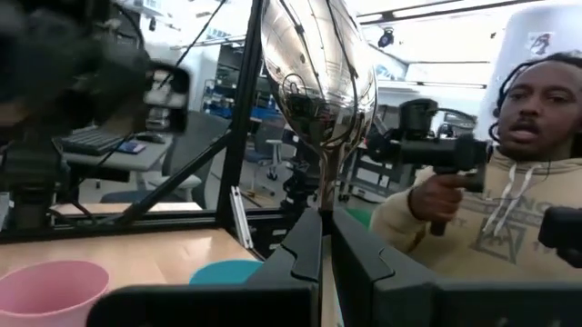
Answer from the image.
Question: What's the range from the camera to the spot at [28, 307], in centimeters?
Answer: 25.8 cm

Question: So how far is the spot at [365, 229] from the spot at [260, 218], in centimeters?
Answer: 75.7 cm

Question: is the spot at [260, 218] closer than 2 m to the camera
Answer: Yep

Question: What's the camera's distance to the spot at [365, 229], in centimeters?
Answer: 8.6 cm

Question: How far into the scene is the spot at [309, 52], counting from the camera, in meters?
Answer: 0.100 m

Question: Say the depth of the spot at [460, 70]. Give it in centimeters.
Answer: 369.7 cm

